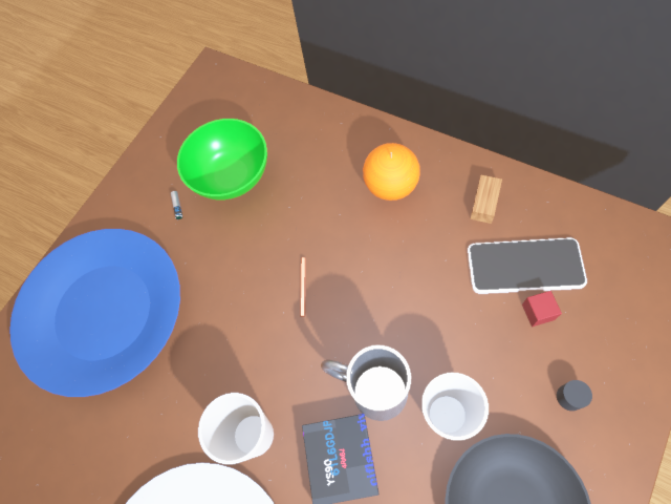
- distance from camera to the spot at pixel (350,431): 60 cm.
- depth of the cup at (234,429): 63 cm.
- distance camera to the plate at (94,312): 71 cm.
